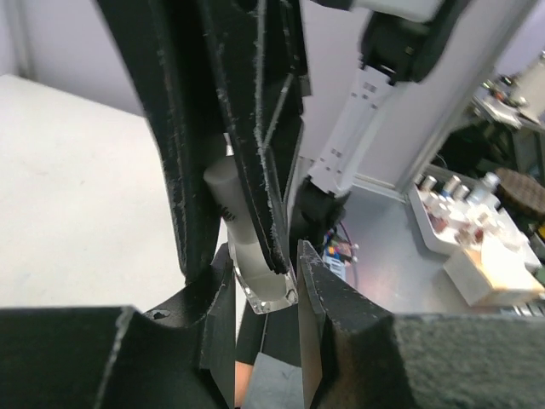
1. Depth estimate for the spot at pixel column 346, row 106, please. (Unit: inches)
18.7 inches
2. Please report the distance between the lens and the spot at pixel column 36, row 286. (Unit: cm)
44.3 centimetres
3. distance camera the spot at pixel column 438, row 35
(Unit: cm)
37.6 centimetres
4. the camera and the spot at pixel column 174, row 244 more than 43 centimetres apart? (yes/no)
yes
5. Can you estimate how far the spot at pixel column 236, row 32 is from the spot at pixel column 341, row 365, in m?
0.082 metres
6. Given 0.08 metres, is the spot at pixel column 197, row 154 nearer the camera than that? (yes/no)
no
